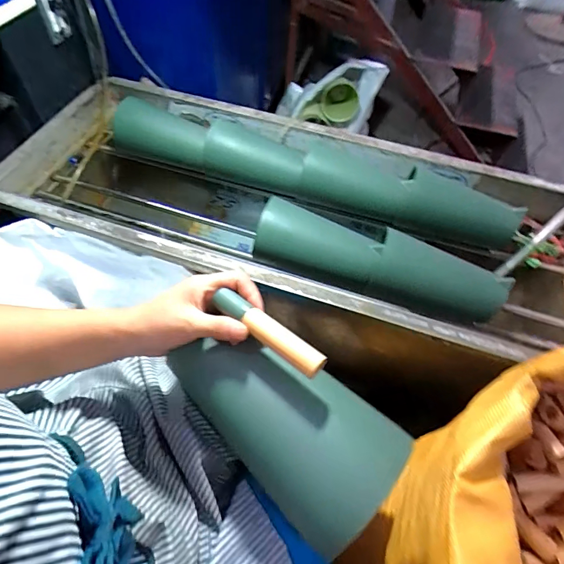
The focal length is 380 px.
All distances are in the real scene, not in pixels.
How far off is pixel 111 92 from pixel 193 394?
105.9 centimetres

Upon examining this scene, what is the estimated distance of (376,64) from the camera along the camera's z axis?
4.661ft

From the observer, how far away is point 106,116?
1.057 m

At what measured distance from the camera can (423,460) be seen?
549 millimetres

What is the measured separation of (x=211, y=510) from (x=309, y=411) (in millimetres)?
156

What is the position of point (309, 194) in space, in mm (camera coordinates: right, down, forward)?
(66, -210, 919)

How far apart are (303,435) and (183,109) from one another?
956 millimetres

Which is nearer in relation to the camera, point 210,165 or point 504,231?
point 504,231

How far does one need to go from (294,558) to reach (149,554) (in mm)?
143

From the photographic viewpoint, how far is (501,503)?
1.261 ft

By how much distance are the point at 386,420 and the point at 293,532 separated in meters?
0.158

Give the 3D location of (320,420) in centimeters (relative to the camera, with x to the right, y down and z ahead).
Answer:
(3.3, 12.0, 33.0)

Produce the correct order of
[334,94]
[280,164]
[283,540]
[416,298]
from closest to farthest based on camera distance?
[283,540], [416,298], [280,164], [334,94]

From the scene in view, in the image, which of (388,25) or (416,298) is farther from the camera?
(388,25)

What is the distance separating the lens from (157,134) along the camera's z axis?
0.987 meters

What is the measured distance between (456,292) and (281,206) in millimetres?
373

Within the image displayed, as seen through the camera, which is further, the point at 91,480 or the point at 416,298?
the point at 416,298

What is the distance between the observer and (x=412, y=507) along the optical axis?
51.9 centimetres

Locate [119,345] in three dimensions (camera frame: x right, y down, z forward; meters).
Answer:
(-0.151, 0.059, 0.355)

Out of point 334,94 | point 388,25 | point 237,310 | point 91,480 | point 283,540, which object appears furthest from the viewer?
point 388,25

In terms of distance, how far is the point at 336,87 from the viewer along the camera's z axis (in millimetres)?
1375

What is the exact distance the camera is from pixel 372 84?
4.777 feet

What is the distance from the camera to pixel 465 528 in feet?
1.197
